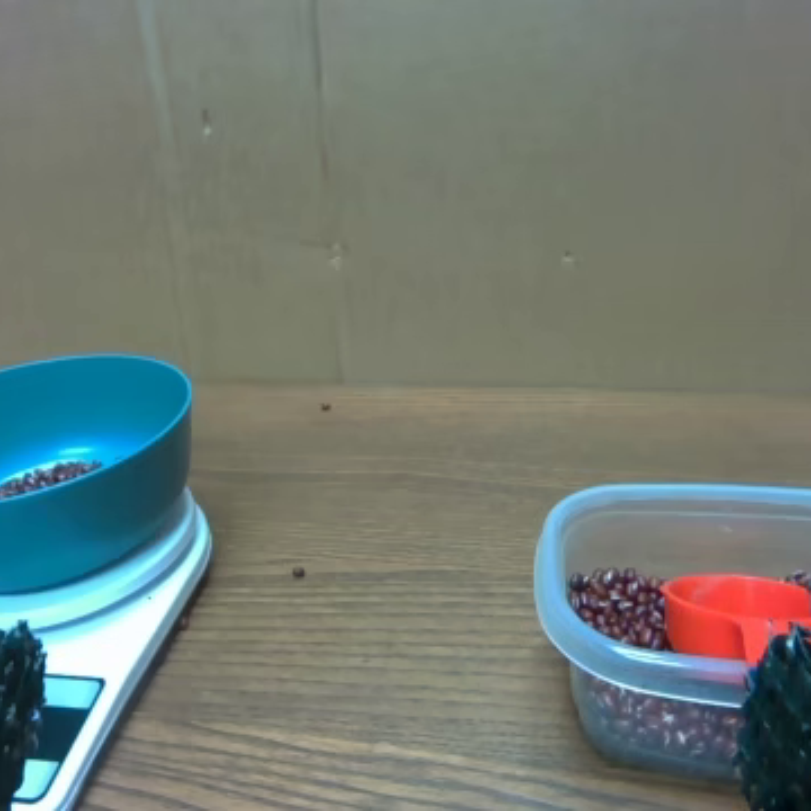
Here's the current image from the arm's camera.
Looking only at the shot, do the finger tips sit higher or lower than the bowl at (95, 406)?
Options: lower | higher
lower
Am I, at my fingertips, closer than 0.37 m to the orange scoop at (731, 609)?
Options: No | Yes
Yes
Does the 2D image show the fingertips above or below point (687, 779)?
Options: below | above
above
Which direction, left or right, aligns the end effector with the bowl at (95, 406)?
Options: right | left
left
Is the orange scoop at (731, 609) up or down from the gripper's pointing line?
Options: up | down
down
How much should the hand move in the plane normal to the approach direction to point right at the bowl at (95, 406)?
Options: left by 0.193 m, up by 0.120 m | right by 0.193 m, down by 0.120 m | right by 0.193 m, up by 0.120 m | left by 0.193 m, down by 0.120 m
left by 0.193 m, down by 0.120 m
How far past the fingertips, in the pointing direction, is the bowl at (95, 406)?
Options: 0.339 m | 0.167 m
0.339 m
